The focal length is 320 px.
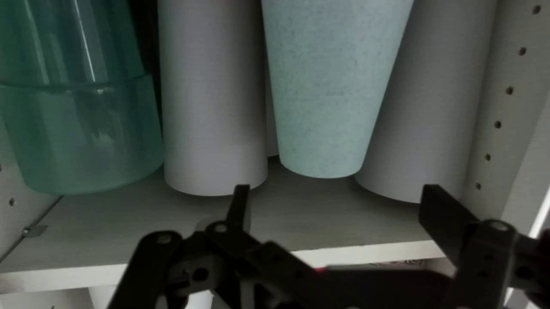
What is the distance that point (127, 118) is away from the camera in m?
0.191

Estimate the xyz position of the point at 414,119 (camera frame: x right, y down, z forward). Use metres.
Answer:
(0.095, -0.025, 0.217)

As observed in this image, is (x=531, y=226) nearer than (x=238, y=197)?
No

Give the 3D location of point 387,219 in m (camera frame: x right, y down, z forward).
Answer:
(0.087, 0.050, 0.245)

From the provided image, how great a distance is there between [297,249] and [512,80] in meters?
0.171

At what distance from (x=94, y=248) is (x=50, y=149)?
7.4 centimetres

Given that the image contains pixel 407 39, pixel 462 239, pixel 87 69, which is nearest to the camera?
pixel 462 239

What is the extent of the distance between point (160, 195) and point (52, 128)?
10.8 centimetres

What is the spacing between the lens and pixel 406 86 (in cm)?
21.3

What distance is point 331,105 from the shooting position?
0.165 m

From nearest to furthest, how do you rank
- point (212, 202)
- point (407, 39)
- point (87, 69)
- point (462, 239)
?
1. point (462, 239)
2. point (87, 69)
3. point (407, 39)
4. point (212, 202)

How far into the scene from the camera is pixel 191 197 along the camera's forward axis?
0.866 ft

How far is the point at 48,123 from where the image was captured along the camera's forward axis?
17.1 cm

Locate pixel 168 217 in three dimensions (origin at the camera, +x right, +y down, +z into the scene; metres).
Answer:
(-0.082, 0.047, 0.240)

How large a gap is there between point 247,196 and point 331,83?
0.232 ft

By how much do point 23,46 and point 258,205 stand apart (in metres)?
0.180

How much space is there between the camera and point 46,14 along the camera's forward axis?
0.160 meters

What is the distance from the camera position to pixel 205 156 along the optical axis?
22.9 centimetres

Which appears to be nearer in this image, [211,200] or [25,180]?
[25,180]

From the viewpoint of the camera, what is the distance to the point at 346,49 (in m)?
0.150

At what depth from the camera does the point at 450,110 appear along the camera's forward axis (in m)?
0.214

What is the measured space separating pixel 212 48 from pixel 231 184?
0.098m

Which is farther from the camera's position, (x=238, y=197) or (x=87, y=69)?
(x=87, y=69)
